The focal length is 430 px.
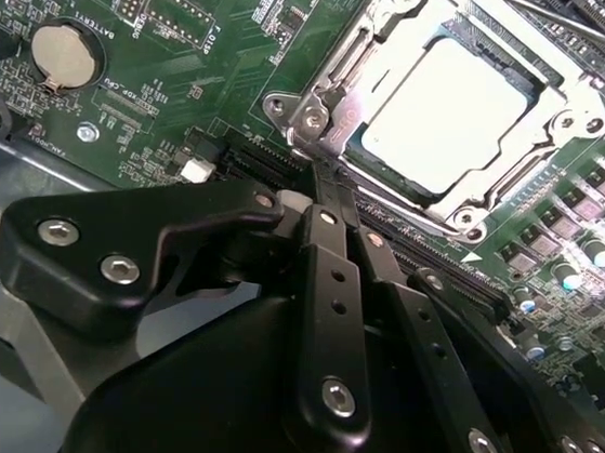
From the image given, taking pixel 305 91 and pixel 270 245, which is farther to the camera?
pixel 305 91

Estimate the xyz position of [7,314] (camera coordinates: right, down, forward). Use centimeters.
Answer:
(-4.9, 1.5, 7.0)

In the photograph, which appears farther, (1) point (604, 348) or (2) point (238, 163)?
(1) point (604, 348)

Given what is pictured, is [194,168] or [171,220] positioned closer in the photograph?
[171,220]

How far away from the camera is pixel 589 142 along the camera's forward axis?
0.494 feet

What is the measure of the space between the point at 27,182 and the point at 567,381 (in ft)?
0.856

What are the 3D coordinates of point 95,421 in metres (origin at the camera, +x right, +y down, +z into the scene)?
(-0.025, 0.024, 0.053)

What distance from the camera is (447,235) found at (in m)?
0.171

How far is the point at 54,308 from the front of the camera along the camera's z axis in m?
0.067

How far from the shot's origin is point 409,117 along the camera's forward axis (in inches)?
5.48

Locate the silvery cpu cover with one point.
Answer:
[382,3]

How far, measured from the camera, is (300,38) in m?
0.133

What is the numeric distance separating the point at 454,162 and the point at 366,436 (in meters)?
0.111

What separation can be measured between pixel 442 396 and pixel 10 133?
0.503 feet

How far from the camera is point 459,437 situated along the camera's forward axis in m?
0.066

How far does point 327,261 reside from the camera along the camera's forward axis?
96 millimetres

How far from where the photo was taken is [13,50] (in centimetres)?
13.4

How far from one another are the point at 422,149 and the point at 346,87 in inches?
1.33
